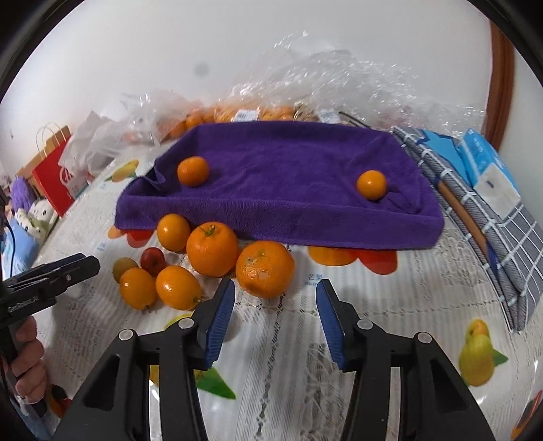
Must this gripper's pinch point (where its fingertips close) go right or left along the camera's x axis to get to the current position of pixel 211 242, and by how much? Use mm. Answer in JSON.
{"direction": "left", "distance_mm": 47}

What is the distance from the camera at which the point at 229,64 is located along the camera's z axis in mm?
361

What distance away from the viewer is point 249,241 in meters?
0.185

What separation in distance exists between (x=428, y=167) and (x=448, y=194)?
4.9cm

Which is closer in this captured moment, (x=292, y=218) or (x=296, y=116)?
(x=292, y=218)

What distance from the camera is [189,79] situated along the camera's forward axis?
388 millimetres

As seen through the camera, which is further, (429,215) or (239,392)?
(429,215)

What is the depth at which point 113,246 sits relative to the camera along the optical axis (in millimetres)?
189

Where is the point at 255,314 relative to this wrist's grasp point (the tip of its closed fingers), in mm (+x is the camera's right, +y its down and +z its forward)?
(-16, 23, 12)

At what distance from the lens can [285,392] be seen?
0.101m

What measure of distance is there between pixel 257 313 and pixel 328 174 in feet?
0.594

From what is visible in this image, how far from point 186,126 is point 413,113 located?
0.486 m

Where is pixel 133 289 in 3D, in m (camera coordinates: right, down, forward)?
(-0.107, 0.044, 0.127)

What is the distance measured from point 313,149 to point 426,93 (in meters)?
0.372

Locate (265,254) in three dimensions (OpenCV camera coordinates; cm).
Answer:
(-0.7, 1.6, 13.9)

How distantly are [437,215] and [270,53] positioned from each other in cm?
44.5

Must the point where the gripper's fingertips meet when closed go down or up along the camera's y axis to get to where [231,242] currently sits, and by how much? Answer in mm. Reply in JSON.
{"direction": "up", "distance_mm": 28}

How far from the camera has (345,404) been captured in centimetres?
9.1

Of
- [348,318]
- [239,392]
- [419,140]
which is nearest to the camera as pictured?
[348,318]

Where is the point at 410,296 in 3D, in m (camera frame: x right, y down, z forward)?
(0.109, 0.054, 0.139)

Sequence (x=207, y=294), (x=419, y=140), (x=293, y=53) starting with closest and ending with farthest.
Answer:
(x=207, y=294) < (x=419, y=140) < (x=293, y=53)

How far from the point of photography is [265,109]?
352mm

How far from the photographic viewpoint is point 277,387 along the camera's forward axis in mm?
104

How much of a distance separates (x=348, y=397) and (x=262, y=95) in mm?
480

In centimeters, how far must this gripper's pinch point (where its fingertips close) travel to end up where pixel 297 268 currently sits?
4.1

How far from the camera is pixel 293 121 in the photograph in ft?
0.975

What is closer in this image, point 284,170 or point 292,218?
point 292,218
